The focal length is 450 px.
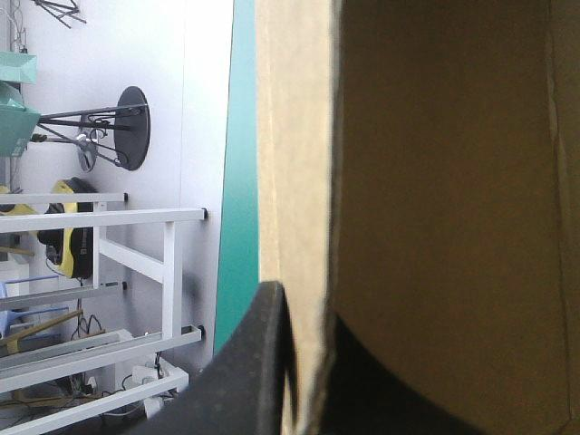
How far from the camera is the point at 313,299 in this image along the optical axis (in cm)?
8.5

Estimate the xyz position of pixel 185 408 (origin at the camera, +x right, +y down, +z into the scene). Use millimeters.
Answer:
(-15, 31, 65)

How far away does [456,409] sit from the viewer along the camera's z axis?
0.191 metres

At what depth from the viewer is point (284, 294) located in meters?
0.106

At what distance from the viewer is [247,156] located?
420 millimetres

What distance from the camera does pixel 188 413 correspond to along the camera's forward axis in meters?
0.064

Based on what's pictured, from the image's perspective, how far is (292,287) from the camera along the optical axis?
0.098 meters

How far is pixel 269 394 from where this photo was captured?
6.9cm

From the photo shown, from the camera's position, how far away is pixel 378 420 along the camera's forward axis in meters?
0.060

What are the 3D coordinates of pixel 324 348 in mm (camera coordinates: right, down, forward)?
(7, 27, 80)

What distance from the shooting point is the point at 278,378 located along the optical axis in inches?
3.17

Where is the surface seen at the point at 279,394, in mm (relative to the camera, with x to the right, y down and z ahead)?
(-1, 36, 80)

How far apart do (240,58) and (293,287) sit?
0.362m
